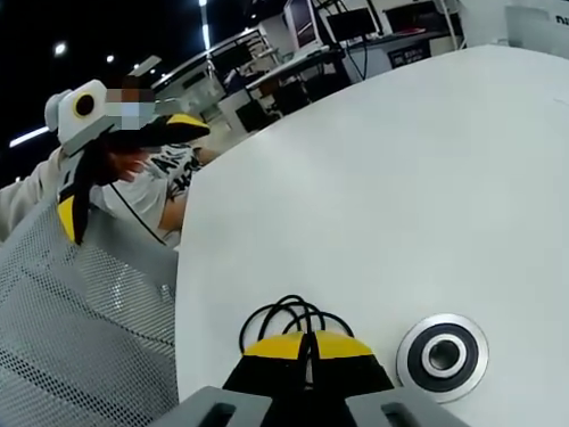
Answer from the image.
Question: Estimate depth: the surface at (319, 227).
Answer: Looks like 19.5 centimeters.

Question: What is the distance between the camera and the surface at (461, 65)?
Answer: Roughly 38.0 centimeters from the viewpoint.

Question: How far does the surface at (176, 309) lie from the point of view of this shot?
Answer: The surface at (176, 309) sits about 19.8 centimeters away.

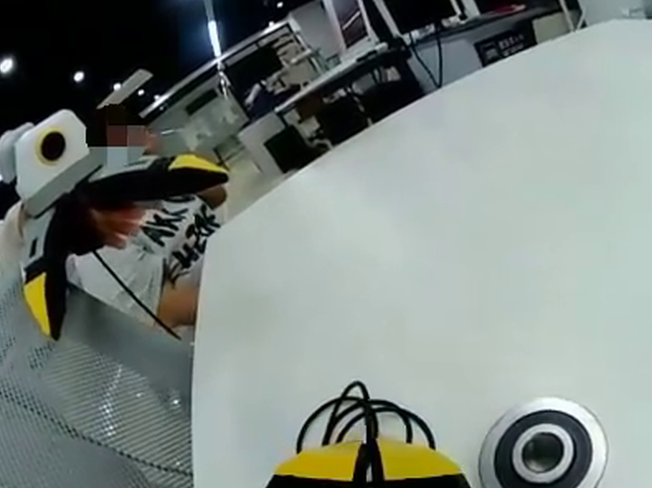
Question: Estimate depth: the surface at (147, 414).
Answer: Looks like 21.5 centimeters.

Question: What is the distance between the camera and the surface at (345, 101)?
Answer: Roughly 337.1 centimeters from the viewpoint.

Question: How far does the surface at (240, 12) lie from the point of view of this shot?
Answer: The surface at (240, 12) sits about 407.2 centimeters away.

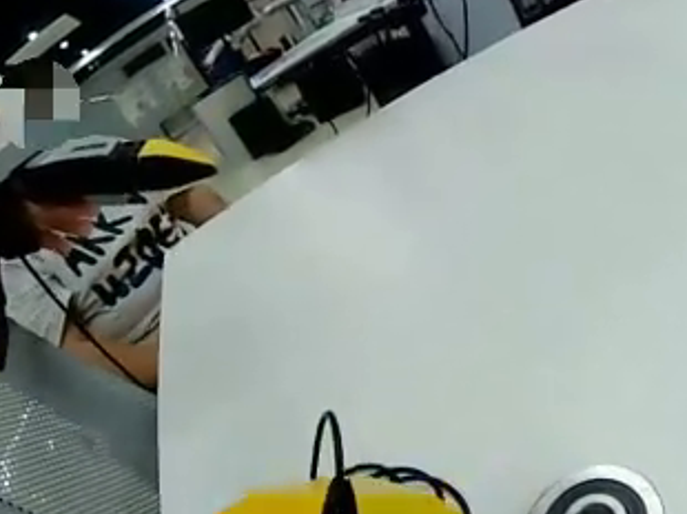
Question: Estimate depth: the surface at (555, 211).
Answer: Looks like 24.9 centimeters.

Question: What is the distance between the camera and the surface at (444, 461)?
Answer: Roughly 16.3 centimeters from the viewpoint.

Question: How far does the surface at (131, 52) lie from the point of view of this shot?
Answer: The surface at (131, 52) sits about 469.8 centimeters away.

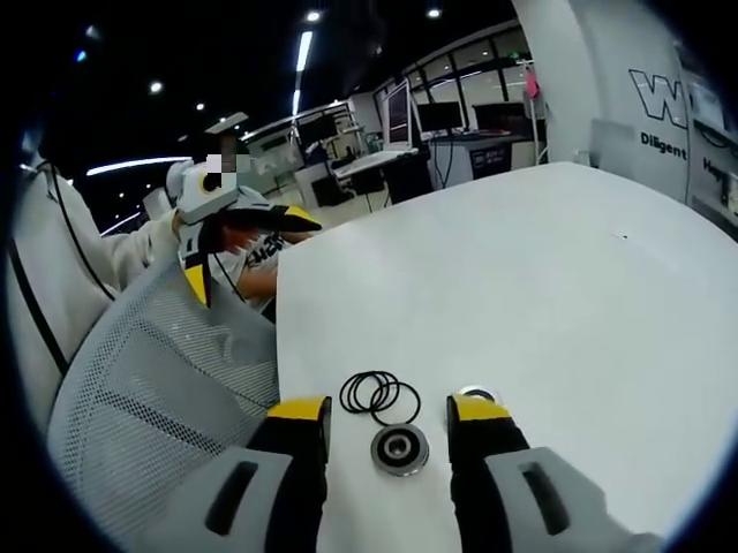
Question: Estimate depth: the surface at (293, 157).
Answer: Looks like 443.7 centimeters.

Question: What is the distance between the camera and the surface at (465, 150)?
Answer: Roughly 176.1 centimeters from the viewpoint.

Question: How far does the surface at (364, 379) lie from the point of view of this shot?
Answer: The surface at (364, 379) sits about 22.4 centimeters away.

